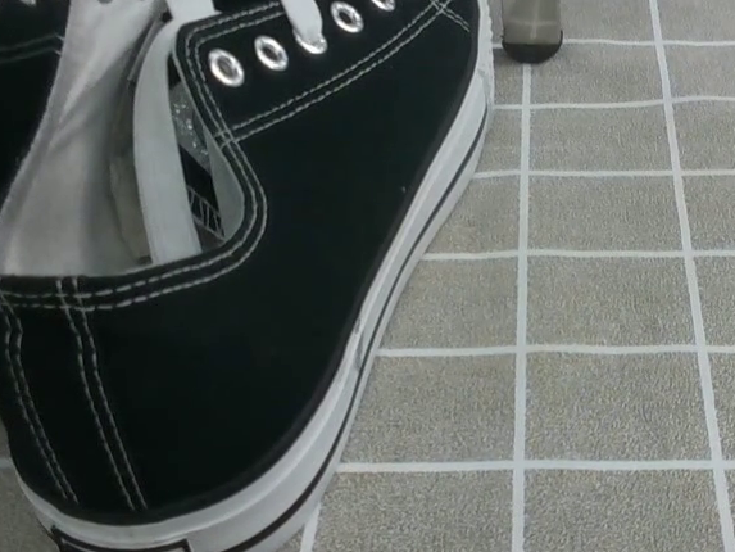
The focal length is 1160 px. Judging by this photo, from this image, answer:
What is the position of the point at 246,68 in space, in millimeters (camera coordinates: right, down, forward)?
(-26, -46, 269)

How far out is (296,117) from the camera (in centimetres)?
27.9

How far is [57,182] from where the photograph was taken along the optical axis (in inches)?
10.52

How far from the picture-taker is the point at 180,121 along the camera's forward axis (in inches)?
10.57

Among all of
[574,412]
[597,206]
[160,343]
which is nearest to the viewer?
[160,343]

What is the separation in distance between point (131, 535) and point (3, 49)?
0.411 feet

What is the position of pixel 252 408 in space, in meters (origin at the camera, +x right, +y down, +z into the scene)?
(-0.024, 0.028, 0.249)

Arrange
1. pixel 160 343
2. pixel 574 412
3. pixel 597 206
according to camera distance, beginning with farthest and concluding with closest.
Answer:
pixel 597 206 > pixel 574 412 > pixel 160 343

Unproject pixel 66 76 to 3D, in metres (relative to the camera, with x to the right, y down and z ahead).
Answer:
(-0.066, -0.044, 0.275)

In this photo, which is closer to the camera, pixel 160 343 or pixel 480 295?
pixel 160 343

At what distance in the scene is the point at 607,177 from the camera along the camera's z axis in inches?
14.46

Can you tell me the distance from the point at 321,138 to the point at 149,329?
0.077 meters

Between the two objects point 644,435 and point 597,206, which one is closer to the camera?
point 644,435

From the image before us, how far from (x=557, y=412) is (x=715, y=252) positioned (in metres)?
0.079

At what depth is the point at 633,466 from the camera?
274mm

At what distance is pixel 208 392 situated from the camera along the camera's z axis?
241 mm

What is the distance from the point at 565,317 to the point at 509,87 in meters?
0.126

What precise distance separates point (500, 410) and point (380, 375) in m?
0.036

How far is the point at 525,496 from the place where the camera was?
10.75 inches

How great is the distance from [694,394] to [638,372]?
0.055 feet

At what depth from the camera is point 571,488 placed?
0.272 m

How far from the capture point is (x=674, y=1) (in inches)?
17.82
